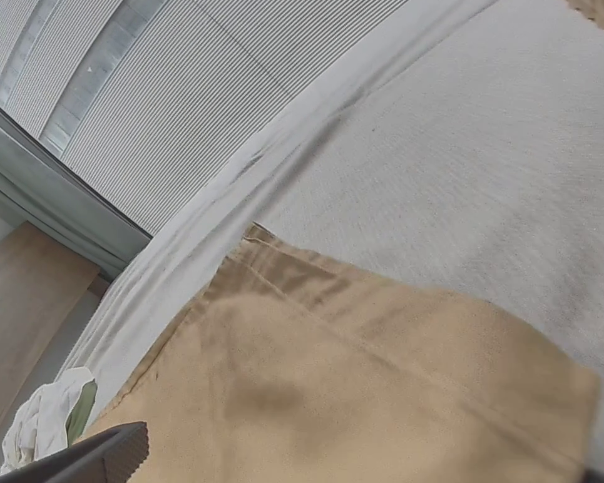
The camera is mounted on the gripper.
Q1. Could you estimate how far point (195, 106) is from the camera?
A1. 104.6 centimetres.

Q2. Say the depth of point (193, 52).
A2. 96.9 centimetres.

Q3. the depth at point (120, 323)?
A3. 48.5 centimetres.

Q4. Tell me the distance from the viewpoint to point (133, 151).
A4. 110.4 centimetres.

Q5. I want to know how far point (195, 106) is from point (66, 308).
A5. 85.9 centimetres.

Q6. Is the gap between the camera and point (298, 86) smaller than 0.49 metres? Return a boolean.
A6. False

